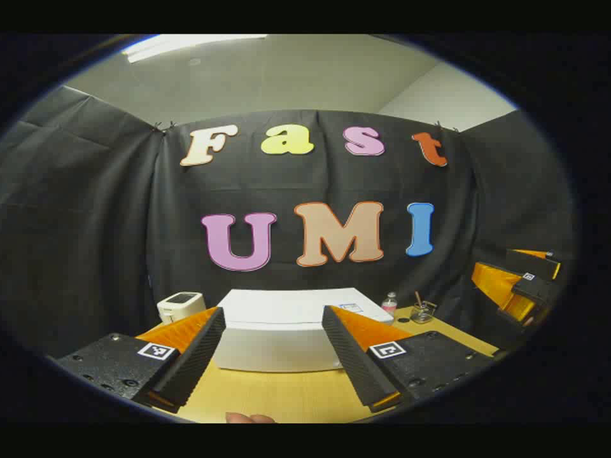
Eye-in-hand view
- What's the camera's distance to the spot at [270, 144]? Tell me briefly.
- Somewhere near 67.9cm.
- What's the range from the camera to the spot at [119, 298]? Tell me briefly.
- I'd say 46.6cm.
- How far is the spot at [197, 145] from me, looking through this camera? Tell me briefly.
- Maybe 65.5cm.
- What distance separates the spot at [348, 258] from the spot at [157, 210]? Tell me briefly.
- Around 74.3cm, point to point.
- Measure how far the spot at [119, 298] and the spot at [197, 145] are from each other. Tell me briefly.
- Straight line: 74.6cm.
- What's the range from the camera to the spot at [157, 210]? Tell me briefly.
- Roughly 62.8cm.
